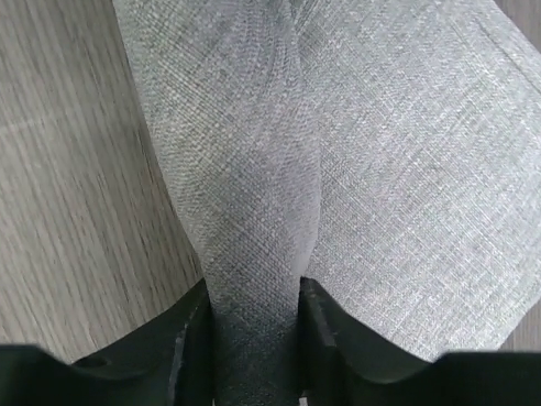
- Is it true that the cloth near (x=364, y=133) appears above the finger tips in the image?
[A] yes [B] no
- A
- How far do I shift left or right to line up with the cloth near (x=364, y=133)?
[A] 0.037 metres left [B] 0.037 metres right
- B
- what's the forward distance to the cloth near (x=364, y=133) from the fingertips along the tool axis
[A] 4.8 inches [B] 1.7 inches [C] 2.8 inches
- B
